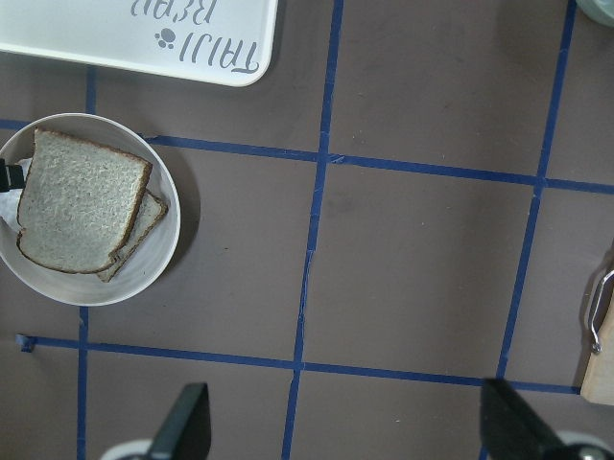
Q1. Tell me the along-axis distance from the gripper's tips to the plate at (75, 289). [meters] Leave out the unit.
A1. 0.315

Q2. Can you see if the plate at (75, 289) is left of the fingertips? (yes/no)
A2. yes

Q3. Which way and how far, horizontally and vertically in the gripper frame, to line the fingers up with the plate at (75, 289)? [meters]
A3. left by 0.264, then down by 0.042

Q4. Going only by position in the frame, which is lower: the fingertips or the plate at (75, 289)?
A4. the fingertips

